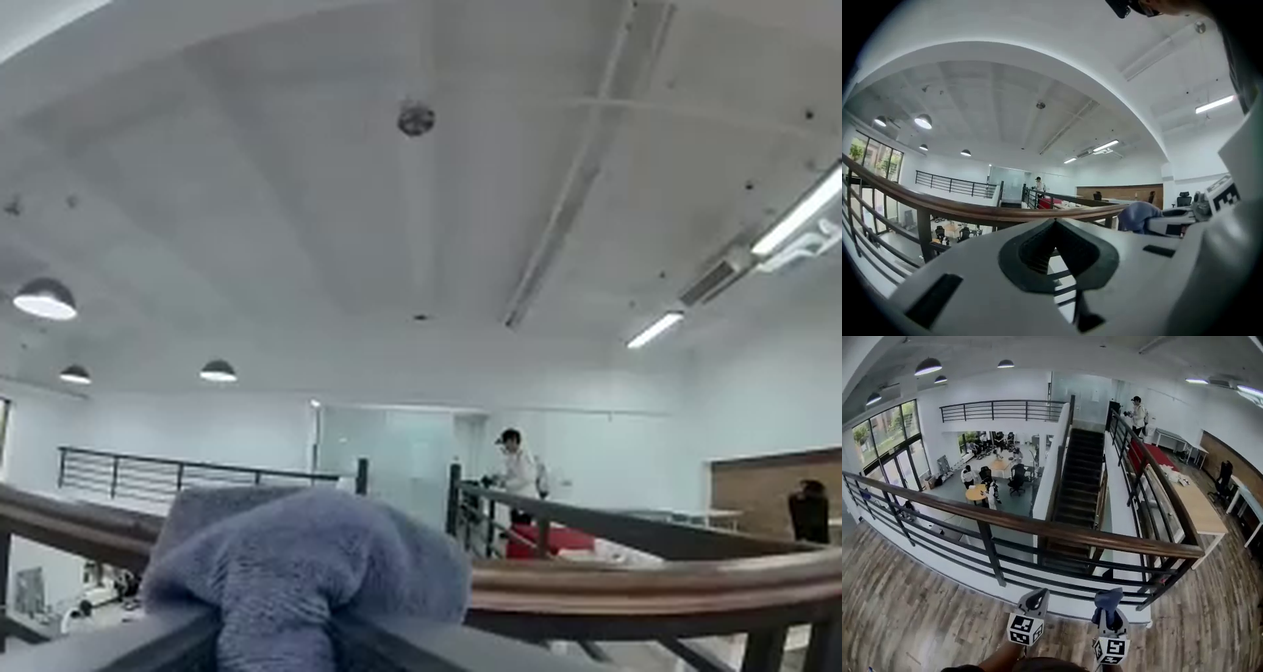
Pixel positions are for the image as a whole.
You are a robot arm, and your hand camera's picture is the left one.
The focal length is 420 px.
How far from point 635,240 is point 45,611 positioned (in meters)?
11.481

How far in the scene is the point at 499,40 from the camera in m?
2.673

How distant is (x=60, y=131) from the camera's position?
2.637 m

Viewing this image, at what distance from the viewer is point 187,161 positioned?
344.1 centimetres

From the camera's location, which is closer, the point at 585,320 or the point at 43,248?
the point at 43,248

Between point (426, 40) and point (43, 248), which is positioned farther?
point (43, 248)

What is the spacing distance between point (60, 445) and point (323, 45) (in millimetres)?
8614

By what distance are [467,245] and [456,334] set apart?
81.45 inches

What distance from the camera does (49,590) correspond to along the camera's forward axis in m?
5.123

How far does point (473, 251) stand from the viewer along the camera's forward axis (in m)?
5.305

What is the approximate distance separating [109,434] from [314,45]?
304.82 inches

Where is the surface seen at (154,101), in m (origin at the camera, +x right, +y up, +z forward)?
(-1.948, 1.986, 2.734)

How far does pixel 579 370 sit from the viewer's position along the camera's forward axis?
675.9cm

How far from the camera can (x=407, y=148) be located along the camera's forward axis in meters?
3.670

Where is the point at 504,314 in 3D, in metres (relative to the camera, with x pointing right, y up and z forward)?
(1.328, 0.337, 7.028)

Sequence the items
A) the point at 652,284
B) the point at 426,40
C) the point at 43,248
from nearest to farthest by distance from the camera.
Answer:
1. the point at 426,40
2. the point at 43,248
3. the point at 652,284

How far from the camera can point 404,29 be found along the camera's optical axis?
2578 millimetres
